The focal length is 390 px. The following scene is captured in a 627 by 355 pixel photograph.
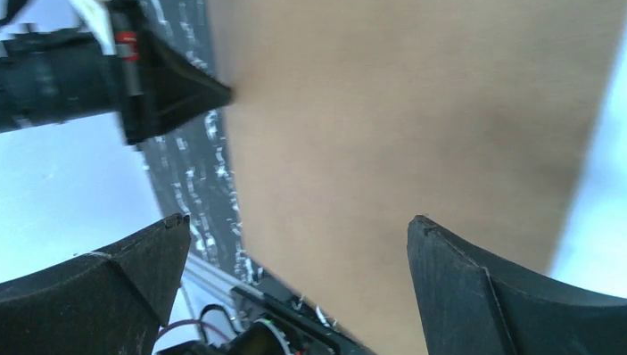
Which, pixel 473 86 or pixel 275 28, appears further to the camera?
pixel 275 28

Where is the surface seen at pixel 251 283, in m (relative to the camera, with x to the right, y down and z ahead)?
(-0.079, 0.134, 0.490)

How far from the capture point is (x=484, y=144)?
0.207 m

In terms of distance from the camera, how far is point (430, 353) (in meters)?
0.121

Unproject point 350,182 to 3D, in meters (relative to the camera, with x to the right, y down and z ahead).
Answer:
(0.028, 0.004, 0.293)

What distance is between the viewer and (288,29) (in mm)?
282

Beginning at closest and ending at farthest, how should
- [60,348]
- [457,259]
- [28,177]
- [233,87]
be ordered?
[60,348]
[457,259]
[233,87]
[28,177]

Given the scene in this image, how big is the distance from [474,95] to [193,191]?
1.311 ft

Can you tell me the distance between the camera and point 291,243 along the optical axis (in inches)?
15.13

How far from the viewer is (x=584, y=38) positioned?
0.159 metres

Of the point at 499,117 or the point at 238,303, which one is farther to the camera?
the point at 238,303

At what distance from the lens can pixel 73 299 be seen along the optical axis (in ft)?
0.255

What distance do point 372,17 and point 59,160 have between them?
0.514 metres

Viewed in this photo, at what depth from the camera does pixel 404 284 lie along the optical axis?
28.9 centimetres

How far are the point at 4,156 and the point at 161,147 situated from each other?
0.201 m

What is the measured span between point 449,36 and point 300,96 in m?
0.128

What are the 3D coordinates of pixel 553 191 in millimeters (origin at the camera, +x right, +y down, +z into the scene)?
(118, 7, 189)

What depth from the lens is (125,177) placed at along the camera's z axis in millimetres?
612

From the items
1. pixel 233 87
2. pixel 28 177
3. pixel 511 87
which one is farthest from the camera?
pixel 28 177

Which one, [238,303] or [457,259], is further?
[238,303]

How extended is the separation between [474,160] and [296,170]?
15.9 centimetres

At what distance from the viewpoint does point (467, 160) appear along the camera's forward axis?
0.218 metres

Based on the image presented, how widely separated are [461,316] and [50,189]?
0.610 m
